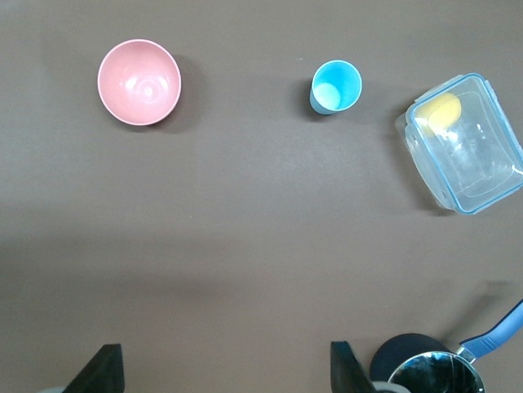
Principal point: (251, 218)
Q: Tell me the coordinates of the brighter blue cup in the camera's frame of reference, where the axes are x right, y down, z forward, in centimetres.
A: (14.5, -22.8, 59.7)
